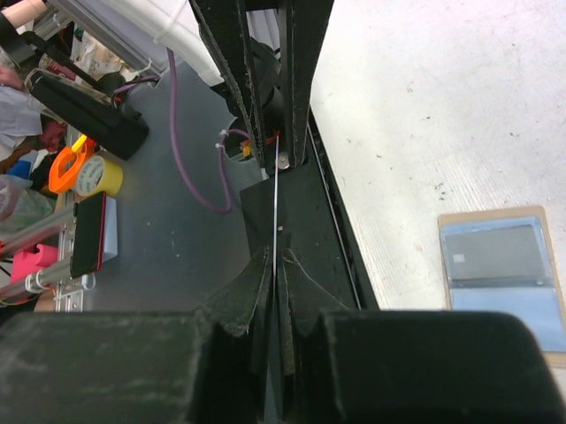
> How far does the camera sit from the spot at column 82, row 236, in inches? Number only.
25.3
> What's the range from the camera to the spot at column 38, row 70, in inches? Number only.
22.5
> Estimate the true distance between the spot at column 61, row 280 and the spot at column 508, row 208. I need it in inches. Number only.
29.8
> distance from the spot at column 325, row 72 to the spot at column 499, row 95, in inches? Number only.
9.9
